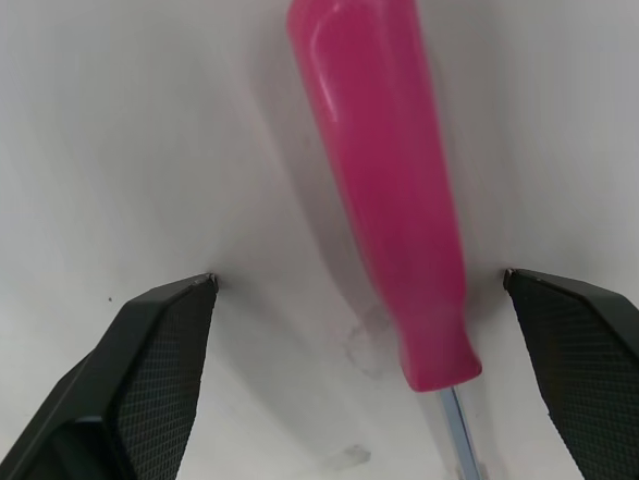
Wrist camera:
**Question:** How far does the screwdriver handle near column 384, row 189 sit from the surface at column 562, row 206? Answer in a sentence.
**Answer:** In the real scene, the surface at column 562, row 206 and the screwdriver handle near column 384, row 189 are separated by 0.044 meters, point to point.

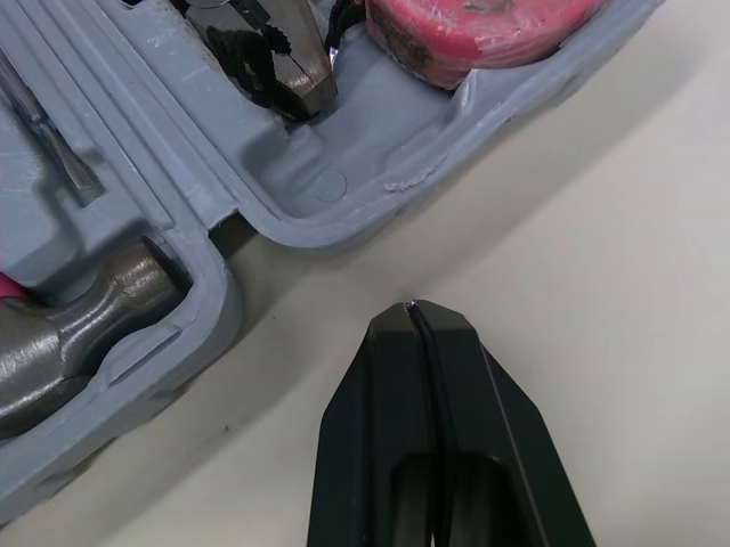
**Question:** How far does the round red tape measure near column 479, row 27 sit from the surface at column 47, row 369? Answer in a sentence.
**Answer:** In the real scene, the surface at column 47, row 369 and the round red tape measure near column 479, row 27 are separated by 0.110 meters, point to point.

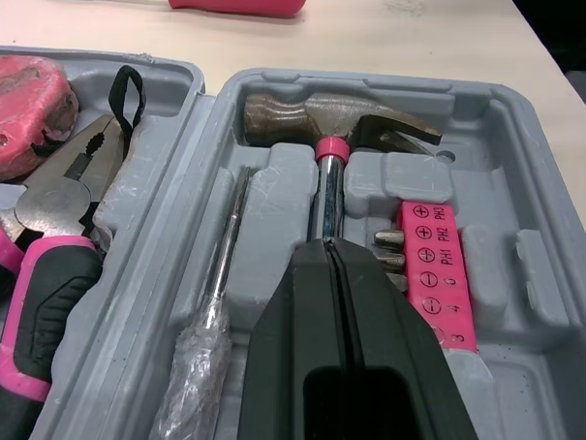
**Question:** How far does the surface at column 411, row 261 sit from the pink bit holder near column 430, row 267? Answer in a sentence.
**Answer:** In the real scene, the pink bit holder near column 430, row 267 and the surface at column 411, row 261 are separated by 0.005 meters, point to point.

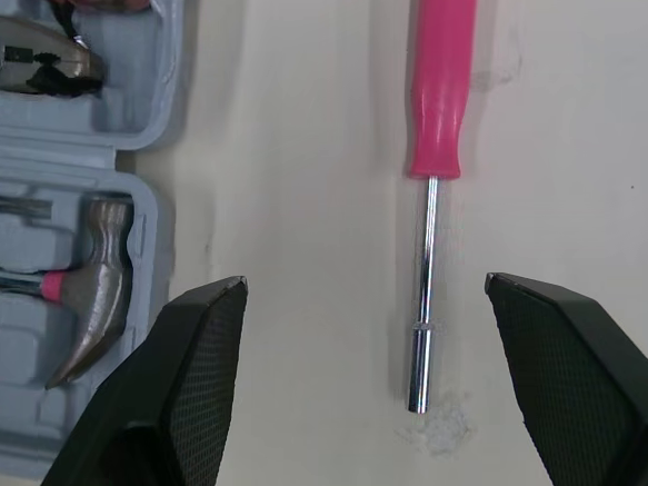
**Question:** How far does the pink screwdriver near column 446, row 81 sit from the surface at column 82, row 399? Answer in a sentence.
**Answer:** In the real scene, the surface at column 82, row 399 and the pink screwdriver near column 446, row 81 are separated by 0.183 meters, point to point.

